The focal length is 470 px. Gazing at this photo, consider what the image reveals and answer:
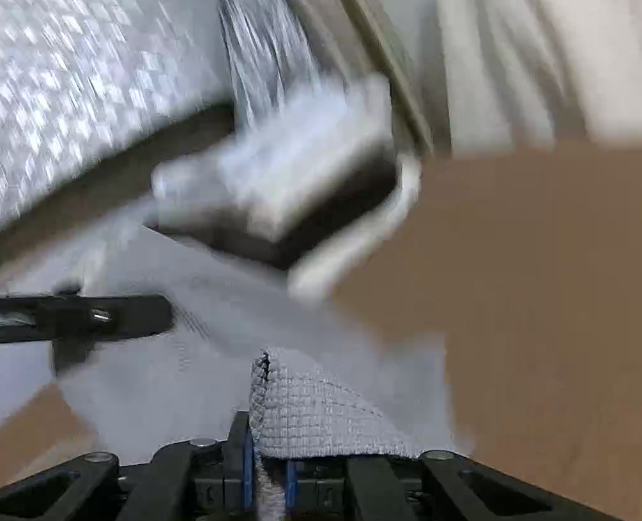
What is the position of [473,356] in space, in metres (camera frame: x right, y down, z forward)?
(0.128, 0.076, 0.380)

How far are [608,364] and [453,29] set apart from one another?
3.270 feet

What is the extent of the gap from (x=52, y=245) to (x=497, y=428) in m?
1.083

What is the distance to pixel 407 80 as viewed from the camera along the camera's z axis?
59.39 inches

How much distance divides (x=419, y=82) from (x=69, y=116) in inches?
44.03

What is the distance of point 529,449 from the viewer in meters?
0.272

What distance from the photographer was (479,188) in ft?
2.354

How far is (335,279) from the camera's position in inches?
24.78

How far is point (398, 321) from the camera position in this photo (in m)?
0.475

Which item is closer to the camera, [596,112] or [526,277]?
[526,277]

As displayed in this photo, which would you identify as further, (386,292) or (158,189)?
(158,189)

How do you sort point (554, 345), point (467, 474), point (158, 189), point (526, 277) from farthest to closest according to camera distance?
point (158, 189)
point (526, 277)
point (554, 345)
point (467, 474)

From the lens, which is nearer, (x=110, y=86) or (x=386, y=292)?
(x=386, y=292)

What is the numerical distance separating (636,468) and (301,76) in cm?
135.6

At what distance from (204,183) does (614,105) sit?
787 mm

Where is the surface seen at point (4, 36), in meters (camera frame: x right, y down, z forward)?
(-0.750, -0.590, 0.904)

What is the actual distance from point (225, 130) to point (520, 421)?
1247mm

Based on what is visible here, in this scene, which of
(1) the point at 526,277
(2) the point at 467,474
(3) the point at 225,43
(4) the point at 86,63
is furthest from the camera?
(3) the point at 225,43

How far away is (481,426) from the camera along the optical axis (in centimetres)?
30.9

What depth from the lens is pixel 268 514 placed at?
0.317 feet

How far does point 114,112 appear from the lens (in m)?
1.023

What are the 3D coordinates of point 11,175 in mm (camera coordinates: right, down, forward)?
(-690, -217, 918)

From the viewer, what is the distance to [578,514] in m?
0.062
